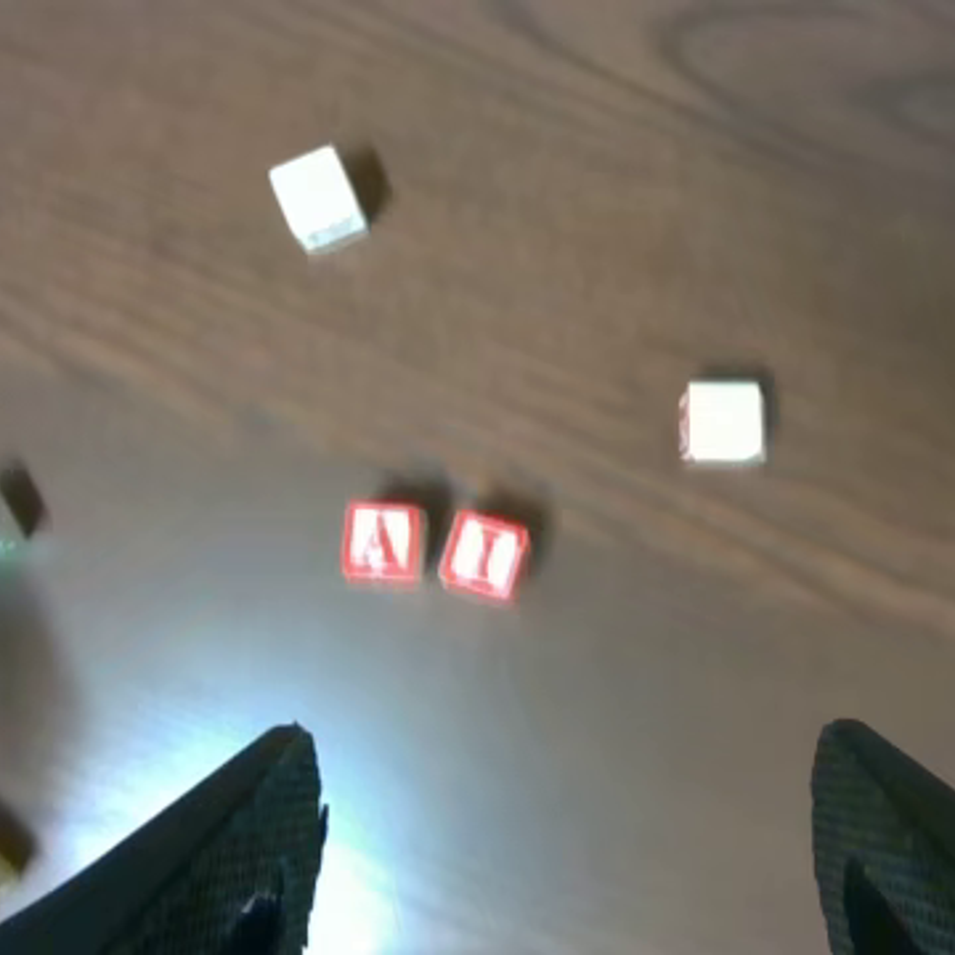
If a finger tracing straight across the picture must touch the red-faced block at 383,526 before the stray block at 725,415, does it start from the left or right?
[1] left [2] right
[1] left
If this photo were mirrored top-to-bottom, would the red-faced block at 383,526 appear on the left or right of the stray block at 725,415?
[1] left [2] right
[1] left
